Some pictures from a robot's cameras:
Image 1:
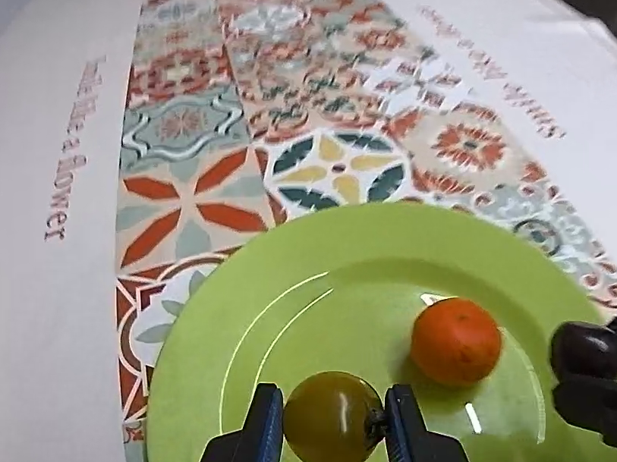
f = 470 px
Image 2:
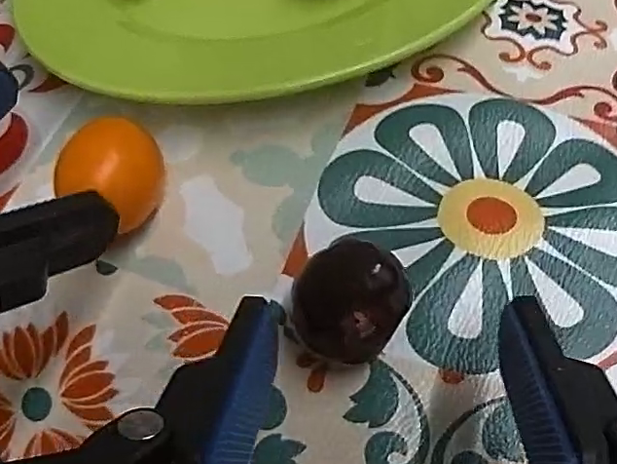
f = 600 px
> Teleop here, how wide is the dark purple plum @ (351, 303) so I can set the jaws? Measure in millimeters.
about 25 mm
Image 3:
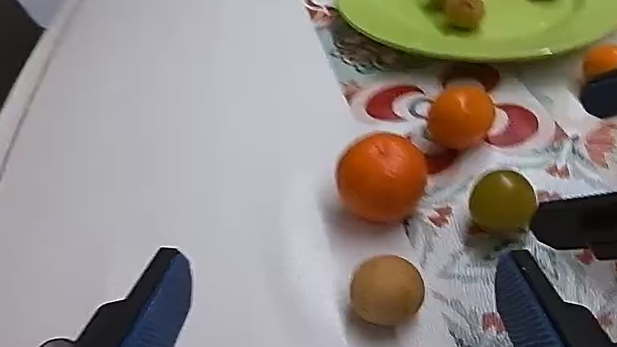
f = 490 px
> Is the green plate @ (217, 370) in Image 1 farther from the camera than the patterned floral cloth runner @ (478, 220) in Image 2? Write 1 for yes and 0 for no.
1
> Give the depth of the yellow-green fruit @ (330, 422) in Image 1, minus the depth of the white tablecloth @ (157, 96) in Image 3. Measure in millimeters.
-225 mm
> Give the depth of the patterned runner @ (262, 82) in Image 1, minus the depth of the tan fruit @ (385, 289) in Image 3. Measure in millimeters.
199 mm
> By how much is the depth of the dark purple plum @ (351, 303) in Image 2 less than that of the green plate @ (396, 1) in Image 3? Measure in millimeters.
229 mm
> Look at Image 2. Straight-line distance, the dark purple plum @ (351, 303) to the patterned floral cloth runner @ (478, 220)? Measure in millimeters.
about 51 mm
